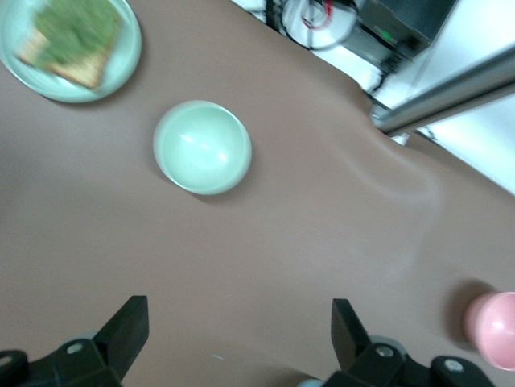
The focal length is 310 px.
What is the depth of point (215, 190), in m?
0.464
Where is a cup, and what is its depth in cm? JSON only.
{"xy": [488, 318], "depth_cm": 57.2}
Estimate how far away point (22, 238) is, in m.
0.465
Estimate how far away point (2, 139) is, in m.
0.465
